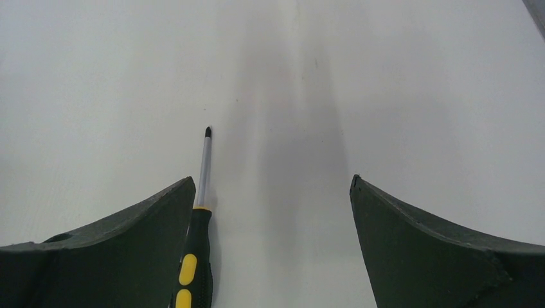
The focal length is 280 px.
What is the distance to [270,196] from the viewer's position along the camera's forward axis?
215 millimetres

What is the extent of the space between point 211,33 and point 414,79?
0.682 feet

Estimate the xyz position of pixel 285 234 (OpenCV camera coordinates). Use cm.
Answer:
(0.7, 5.9, 20.3)

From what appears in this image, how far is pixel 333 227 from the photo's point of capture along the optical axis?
0.662 ft

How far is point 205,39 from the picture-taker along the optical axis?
0.953 ft

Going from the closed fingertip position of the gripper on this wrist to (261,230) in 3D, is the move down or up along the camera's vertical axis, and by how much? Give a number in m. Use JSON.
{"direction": "down", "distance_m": 0.040}

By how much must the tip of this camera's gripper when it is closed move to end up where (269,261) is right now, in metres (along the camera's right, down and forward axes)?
(-0.002, 0.059, 0.047)

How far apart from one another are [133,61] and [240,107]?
133 mm

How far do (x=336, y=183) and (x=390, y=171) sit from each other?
0.04 m

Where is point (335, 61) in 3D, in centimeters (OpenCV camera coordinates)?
(5.8, -8.9, 26.4)

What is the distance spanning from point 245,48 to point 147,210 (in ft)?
0.73

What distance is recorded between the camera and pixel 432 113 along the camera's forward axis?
0.23 meters

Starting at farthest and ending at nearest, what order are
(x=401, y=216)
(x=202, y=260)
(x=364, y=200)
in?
(x=202, y=260) > (x=364, y=200) > (x=401, y=216)

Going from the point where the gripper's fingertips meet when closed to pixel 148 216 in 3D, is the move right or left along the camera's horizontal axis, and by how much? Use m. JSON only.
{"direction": "left", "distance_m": 0.042}

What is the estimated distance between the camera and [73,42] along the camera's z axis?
1.007 ft

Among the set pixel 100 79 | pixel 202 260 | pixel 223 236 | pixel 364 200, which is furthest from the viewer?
pixel 100 79

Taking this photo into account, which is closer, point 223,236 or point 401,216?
point 401,216

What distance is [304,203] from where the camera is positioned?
0.691ft

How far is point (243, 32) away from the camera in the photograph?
0.951 ft

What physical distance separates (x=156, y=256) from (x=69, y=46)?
31.7 cm

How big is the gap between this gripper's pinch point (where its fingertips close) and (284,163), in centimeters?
7.7

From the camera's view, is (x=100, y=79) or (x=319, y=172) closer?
(x=319, y=172)

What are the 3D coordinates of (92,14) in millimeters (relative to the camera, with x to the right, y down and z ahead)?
(-215, -165, 323)

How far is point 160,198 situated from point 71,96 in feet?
0.78

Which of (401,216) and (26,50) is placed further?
(26,50)

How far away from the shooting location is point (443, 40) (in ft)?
0.87

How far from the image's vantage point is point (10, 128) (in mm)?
264
